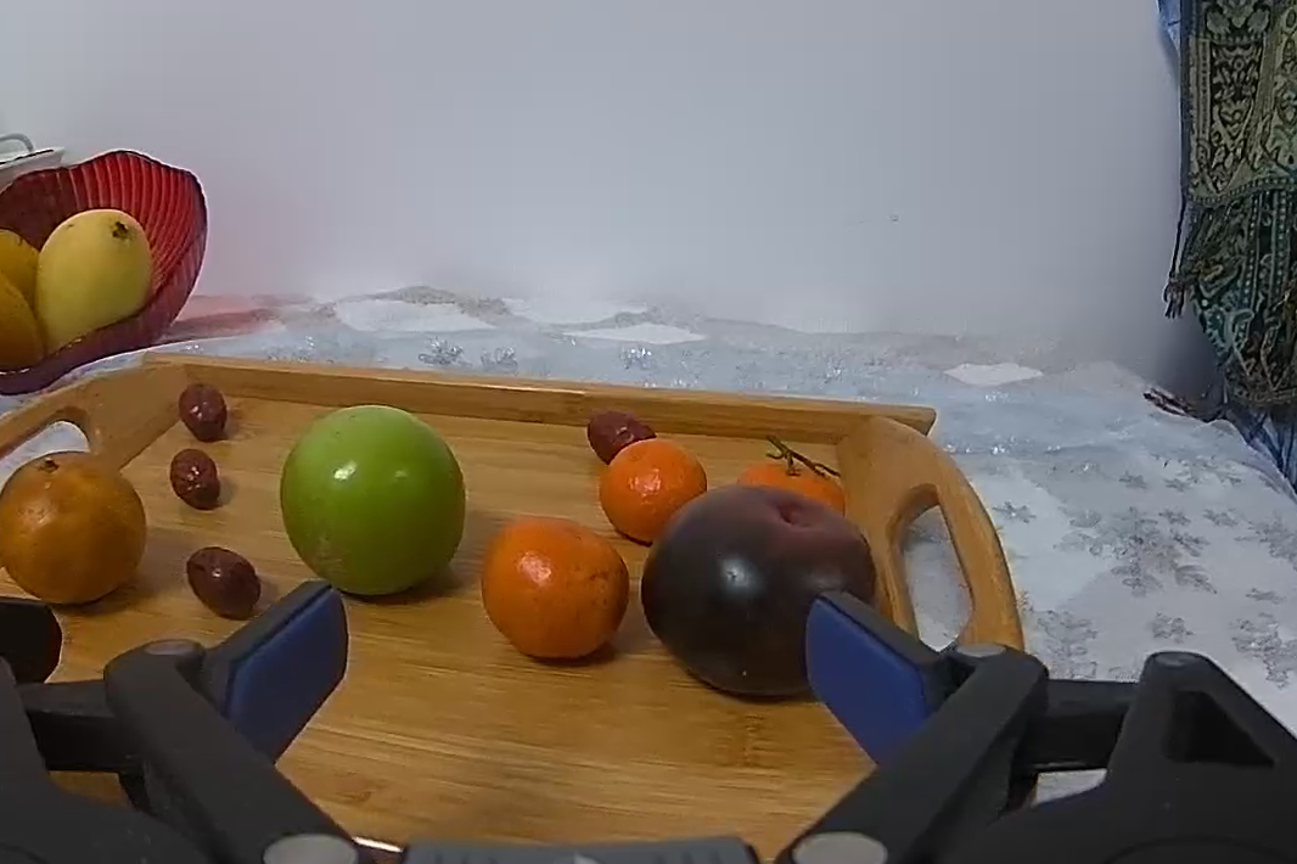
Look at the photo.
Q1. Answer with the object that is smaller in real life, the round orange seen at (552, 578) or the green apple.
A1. the round orange

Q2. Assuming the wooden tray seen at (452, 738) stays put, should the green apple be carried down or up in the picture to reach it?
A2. down

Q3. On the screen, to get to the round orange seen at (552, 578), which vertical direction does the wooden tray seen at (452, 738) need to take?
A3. up

